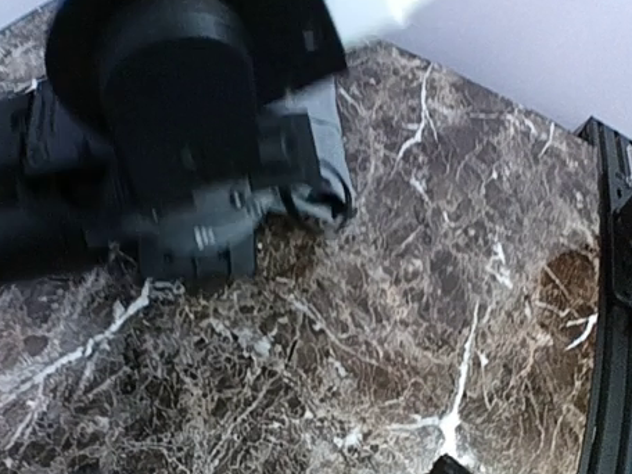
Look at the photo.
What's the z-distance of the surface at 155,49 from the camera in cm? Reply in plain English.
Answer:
7.8 cm or so.
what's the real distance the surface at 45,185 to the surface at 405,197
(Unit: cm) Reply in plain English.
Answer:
About 31.3 cm, straight-line.
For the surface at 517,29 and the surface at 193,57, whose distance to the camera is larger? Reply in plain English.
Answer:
The surface at 517,29, I'd say.
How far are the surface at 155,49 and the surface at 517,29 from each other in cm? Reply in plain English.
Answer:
I'd say 59.7 cm.
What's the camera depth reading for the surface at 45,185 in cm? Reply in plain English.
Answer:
Looks like 12.9 cm.
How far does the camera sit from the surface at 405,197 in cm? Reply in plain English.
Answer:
The depth is 39.9 cm.
